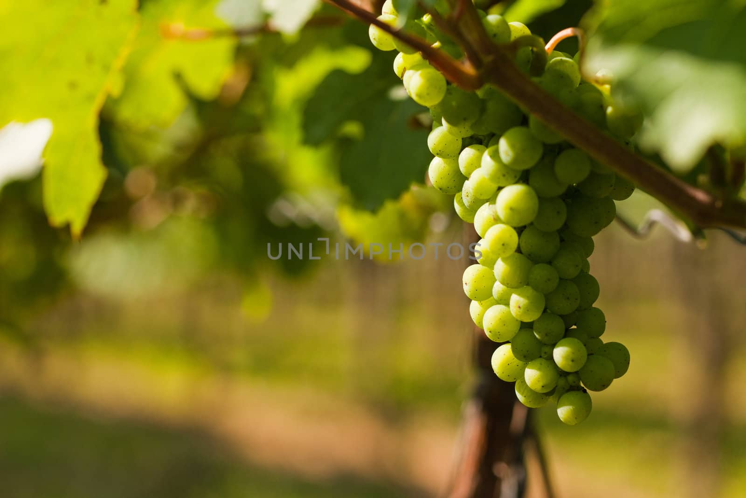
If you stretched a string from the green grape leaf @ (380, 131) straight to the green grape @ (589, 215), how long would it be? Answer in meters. Approximately 0.134 m.
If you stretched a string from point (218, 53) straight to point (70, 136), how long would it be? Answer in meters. Approximately 0.137 m.
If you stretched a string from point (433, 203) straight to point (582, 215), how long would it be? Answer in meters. Approximately 0.230 m.
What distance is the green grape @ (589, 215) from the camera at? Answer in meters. About 0.302 m.
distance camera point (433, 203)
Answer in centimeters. 53.0 cm or so.
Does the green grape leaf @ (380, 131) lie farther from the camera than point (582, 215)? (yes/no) Yes
